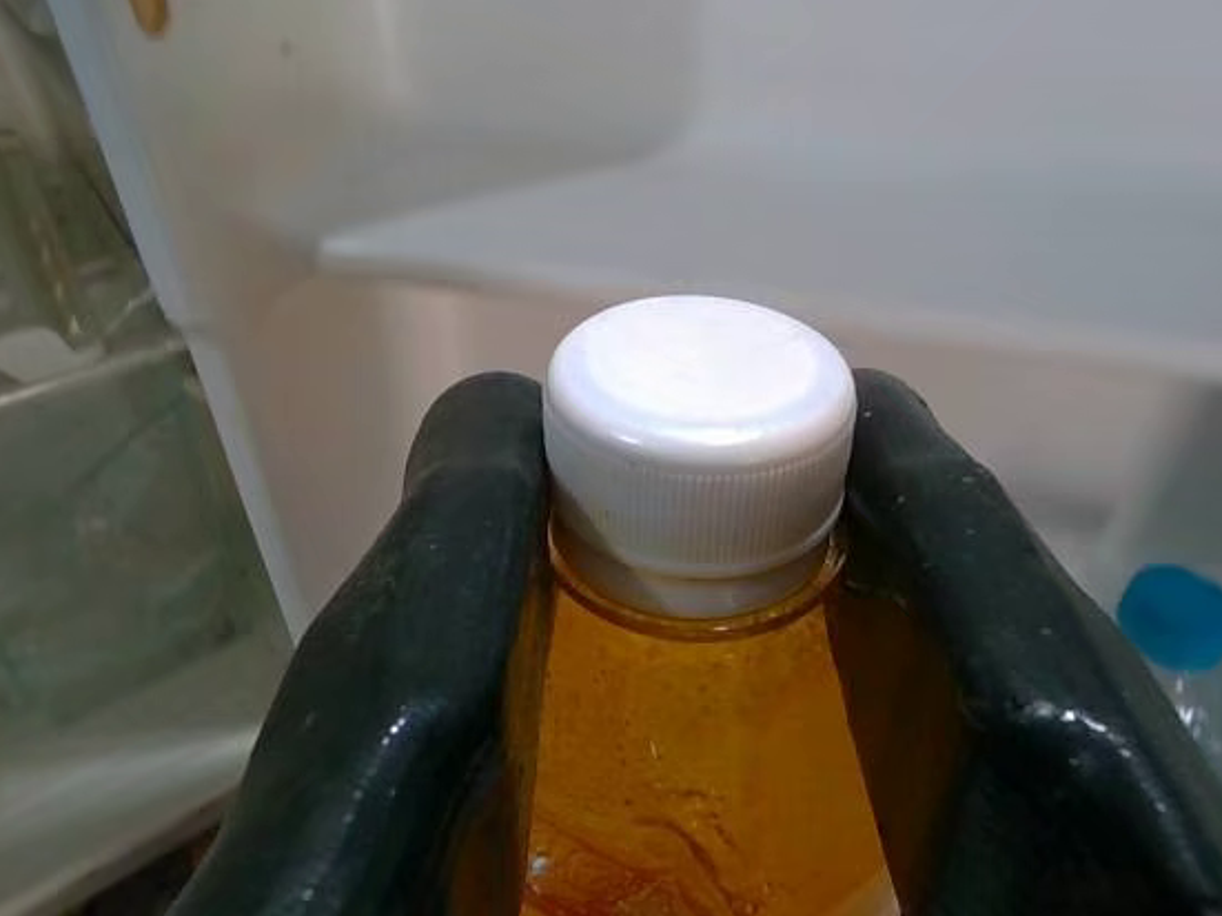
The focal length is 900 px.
> If a person looks straight into the lens, is the white cap at (701,420) on their left side relative to the blue-capped bottle at (1180,619)?
No
> In a re-render with exponential distance fog, which would show weaker contrast, the blue-capped bottle at (1180,619) or the orange bottle at (693,786)?
The blue-capped bottle
> Using clock directions with 12 straight ahead, is the blue-capped bottle at (1180,619) nearer 3 o'clock or 9 o'clock for someone in front of the camera facing it?
9 o'clock
> With only the camera's flash as light, would the white cap at (701,420) receive less flash light than the blue-capped bottle at (1180,619)?
No
> Suppose the picture is drawn on a screen starting at its bottom row. Which shows up first, the white cap at (701,420) or the blue-capped bottle at (1180,619)?
The blue-capped bottle
